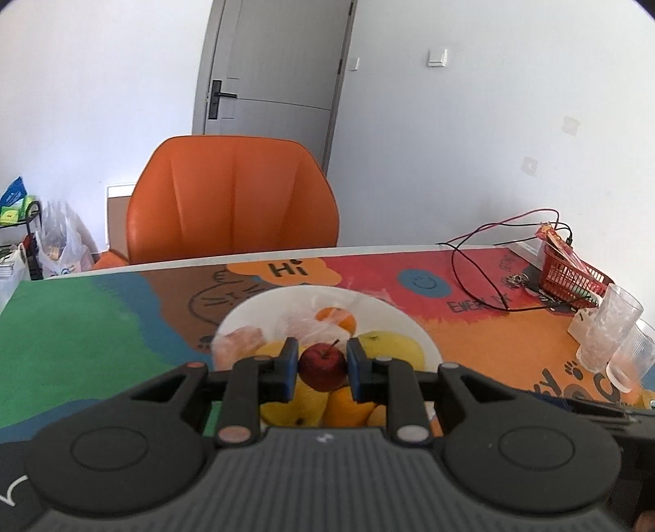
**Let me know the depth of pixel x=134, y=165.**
1405 millimeters

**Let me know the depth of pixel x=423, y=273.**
509 millimeters

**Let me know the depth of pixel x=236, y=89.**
1458 millimeters

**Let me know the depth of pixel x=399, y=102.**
1258 millimeters

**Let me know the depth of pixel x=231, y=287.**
385 millimeters

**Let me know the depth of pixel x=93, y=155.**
1251 millimeters

